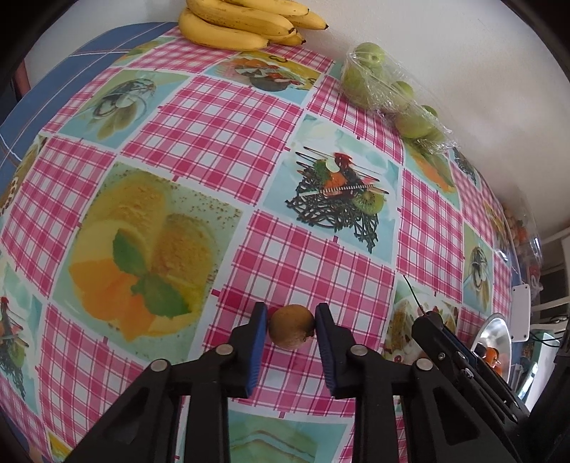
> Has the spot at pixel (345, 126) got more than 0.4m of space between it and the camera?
no
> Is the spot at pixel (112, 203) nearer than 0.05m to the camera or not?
no
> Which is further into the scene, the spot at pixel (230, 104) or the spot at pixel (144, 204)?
the spot at pixel (230, 104)
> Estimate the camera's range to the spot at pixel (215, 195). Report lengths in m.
approx. 0.136m
